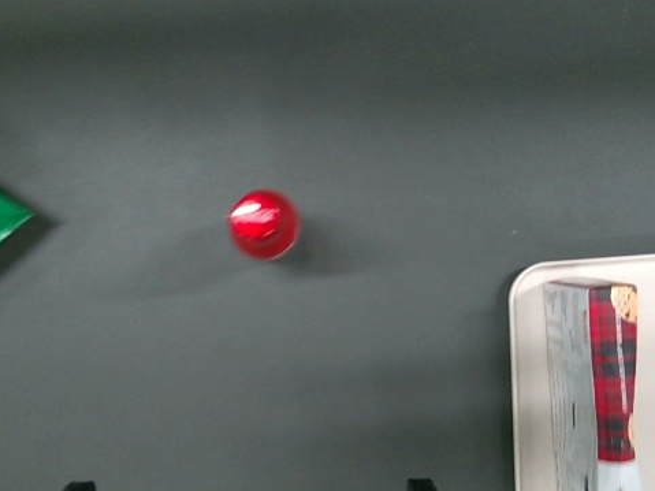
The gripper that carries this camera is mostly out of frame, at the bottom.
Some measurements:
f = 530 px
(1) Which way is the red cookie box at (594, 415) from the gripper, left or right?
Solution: Right
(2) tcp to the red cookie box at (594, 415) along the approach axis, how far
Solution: 23.9 centimetres
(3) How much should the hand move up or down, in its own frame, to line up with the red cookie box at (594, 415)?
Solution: Down 6.9 centimetres
